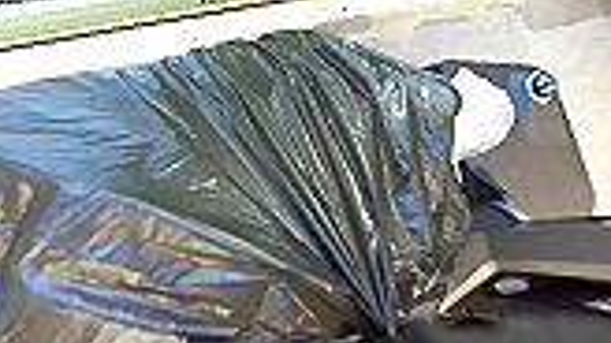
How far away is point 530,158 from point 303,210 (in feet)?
1.769

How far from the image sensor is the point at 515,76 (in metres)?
0.562

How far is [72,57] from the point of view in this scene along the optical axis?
2.143ft

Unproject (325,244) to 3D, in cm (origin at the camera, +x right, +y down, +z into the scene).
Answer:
(0.8, 3.0, 13.7)

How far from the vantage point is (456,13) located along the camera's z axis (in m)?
0.928

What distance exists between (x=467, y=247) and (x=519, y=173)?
0.975 feet

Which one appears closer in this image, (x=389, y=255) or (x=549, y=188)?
(x=389, y=255)

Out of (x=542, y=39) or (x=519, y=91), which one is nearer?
(x=519, y=91)

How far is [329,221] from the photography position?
0.458 ft

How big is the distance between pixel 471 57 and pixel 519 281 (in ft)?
2.629

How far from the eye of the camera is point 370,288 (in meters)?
0.138

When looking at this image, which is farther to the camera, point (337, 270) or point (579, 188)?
point (579, 188)

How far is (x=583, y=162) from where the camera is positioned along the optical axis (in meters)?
0.563

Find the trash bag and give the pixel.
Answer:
[266,136]

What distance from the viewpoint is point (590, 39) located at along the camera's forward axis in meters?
1.050

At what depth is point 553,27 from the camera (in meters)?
1.017

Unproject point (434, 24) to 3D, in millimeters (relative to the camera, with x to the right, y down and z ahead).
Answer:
(346, -396, 905)

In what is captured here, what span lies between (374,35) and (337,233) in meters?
0.824
